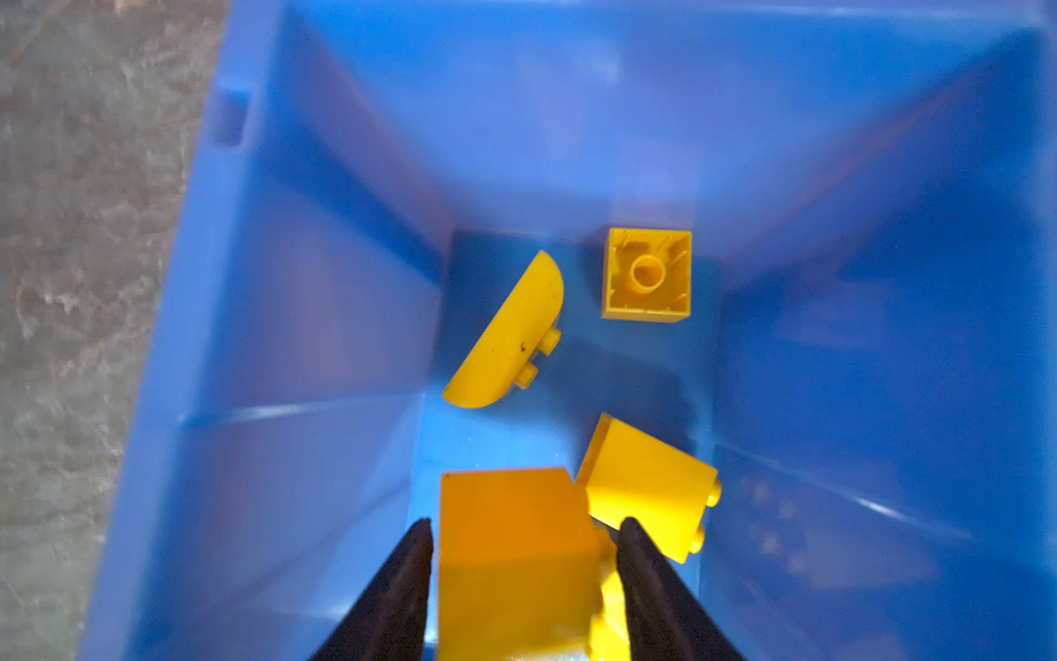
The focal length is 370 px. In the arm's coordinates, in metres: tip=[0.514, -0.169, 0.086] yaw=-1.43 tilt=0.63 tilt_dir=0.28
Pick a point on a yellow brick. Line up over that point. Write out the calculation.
Yellow brick: at (514, 572)
Going straight down, the gripper lands at: (521, 542)
Gap right in the picture ~ 0.000 m
Gap up in the picture ~ 0.000 m
Picture right, in the arm's axes = (cos(yaw), sin(yaw)) = (cos(-1.43), sin(-1.43)) = (0.140, -0.990)
Picture up, in the arm's axes = (-sin(yaw), cos(yaw)) = (0.990, 0.140)
Move = gap right * picture right + gap up * picture up = 0.000 * (0.140, -0.990) + 0.000 * (0.990, 0.140) = (0.000, 0.000) m
Goal = tip + move = (0.514, -0.169) + (0.000, 0.000) = (0.514, -0.169) m
Length of the move = sqrt(0.000**2 + 0.000**2) = 0.000 m
Lined up already (within 0.02 m)? 0.000 < 0.02, so yes
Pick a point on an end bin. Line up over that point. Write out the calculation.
End bin: at (320, 287)
Going straight down, the gripper lands at: (521, 542)
Gap right in the picture ~ -0.050 m
Gap up in the picture ~ 0.060 m
Picture right, in the arm's axes = (cos(yaw), sin(yaw)) = (cos(-1.43), sin(-1.43)) = (0.140, -0.990)
Picture up, in the arm's axes = (-sin(yaw), cos(yaw)) = (0.990, 0.140)
Move = gap right * picture right + gap up * picture up = -0.050 * (0.140, -0.990) + 0.060 * (0.990, 0.140) = (0.052, 0.058) m
Goal = tip + move = (0.514, -0.169) + (0.052, 0.058) = (0.566, -0.111) m
Length of the move = sqrt(0.052**2 + 0.058**2) = 0.078 m
Lined up already (within 0.02 m)? 0.078 >= 0.02, so no
